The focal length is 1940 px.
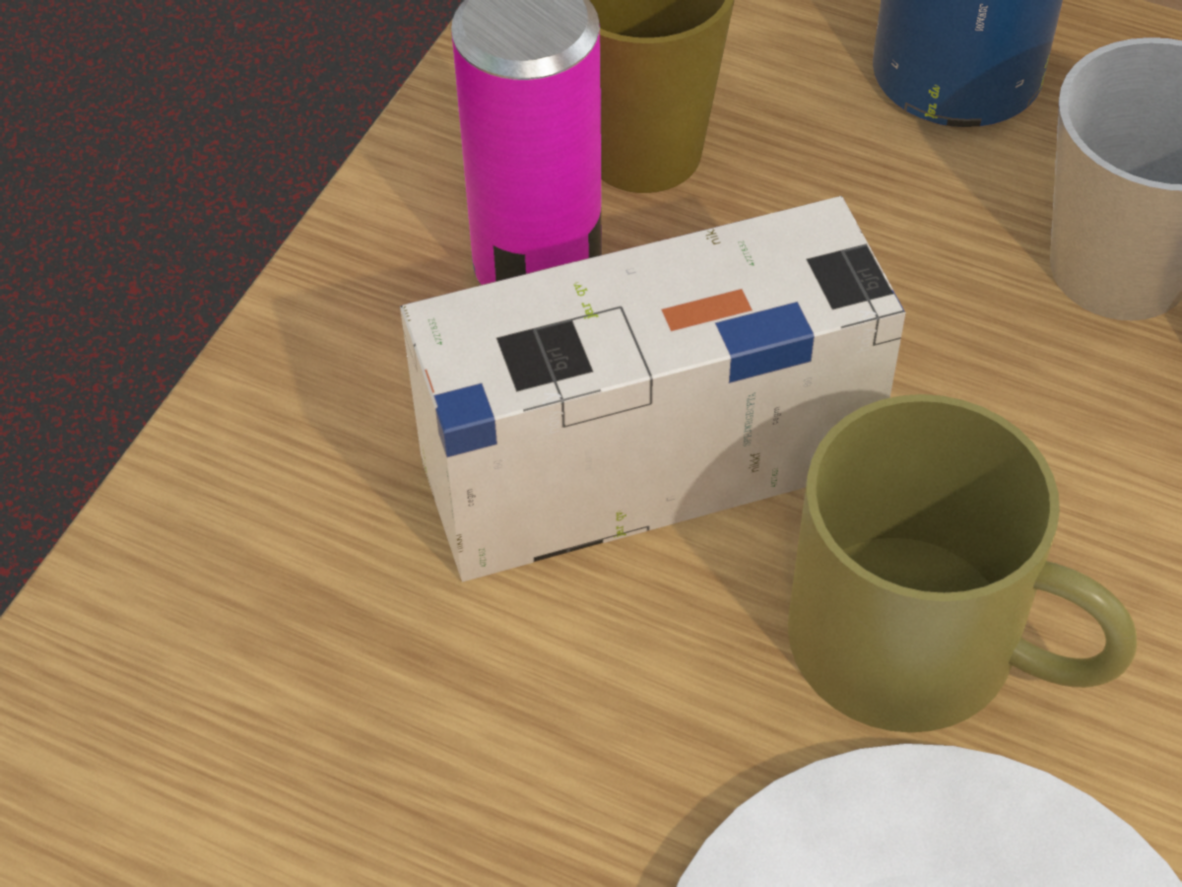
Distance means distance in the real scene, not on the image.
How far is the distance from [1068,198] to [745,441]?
0.166 meters

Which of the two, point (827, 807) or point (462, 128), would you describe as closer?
point (827, 807)

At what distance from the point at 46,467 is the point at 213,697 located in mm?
1202

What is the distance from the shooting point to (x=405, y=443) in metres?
0.747

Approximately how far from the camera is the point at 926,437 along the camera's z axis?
0.663 meters

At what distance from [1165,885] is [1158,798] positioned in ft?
0.149

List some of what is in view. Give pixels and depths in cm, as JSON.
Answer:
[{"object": "can", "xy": [529, 132], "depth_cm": 70.1}, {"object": "mug", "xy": [933, 532], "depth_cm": 70.6}]

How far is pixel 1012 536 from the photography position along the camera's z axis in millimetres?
670

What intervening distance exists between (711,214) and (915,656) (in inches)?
10.05

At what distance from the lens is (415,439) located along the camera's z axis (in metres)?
0.748

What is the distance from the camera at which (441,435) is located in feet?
2.108

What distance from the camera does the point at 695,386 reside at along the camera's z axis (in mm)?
659

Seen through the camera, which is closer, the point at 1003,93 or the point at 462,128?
the point at 462,128

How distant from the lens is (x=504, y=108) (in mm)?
693

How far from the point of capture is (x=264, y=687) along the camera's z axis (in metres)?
0.685

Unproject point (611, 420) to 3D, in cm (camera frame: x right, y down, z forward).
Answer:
(0.7, -0.8, 65.9)

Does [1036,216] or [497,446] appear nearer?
[497,446]

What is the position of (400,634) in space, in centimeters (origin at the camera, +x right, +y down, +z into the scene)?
(-6.9, 6.9, 69.7)
